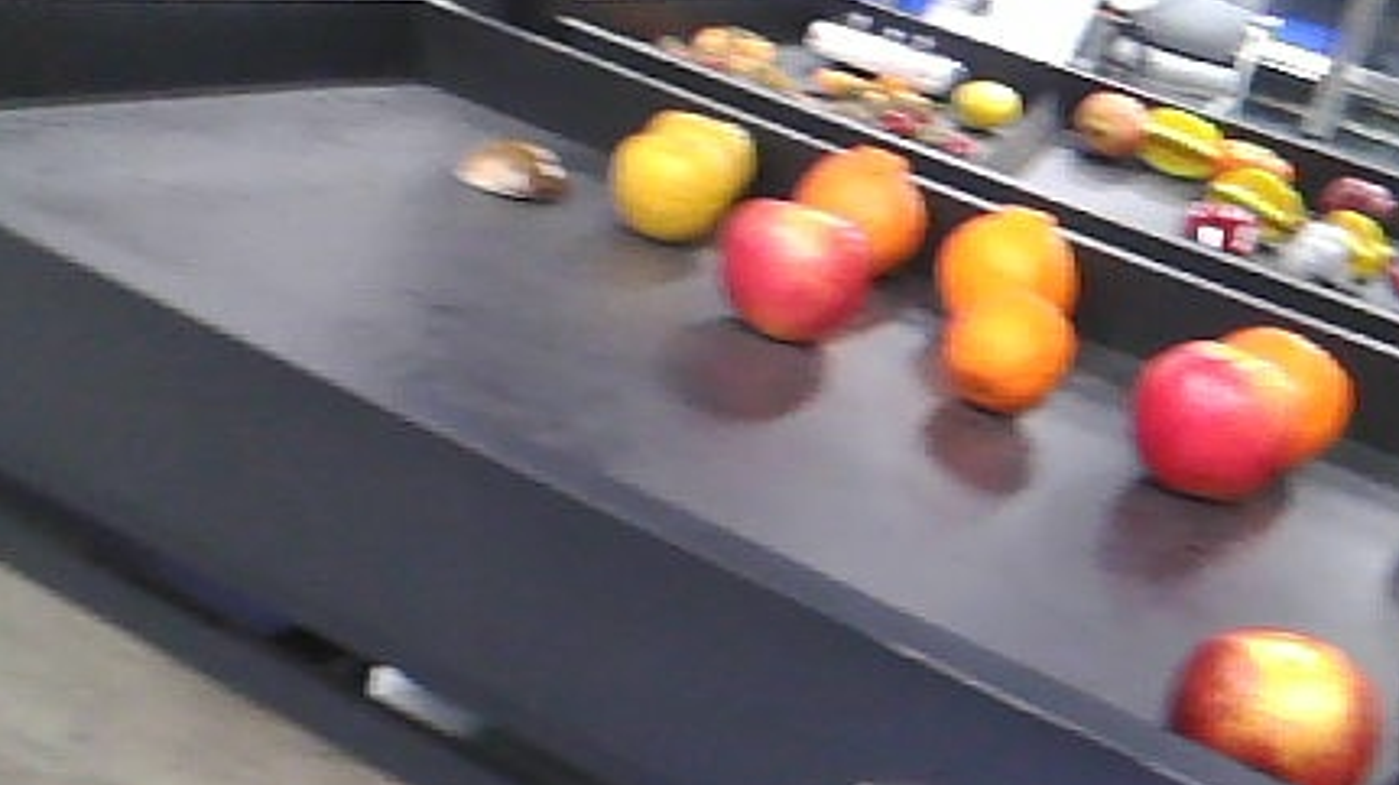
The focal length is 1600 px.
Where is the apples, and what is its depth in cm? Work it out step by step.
Location: (1280, 705)
Edges: (1189, 660), (1378, 745)
Size in the image = √((1378 − 1189)² + (745 − 660)²) = 207 px
True size ≈ 7.4 cm
Depth = focal length × true size / size in the image = 1600 × 7.4 / 207 = 57.2 cm
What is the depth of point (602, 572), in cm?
60.5
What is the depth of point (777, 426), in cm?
90.4
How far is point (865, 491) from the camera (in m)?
0.85
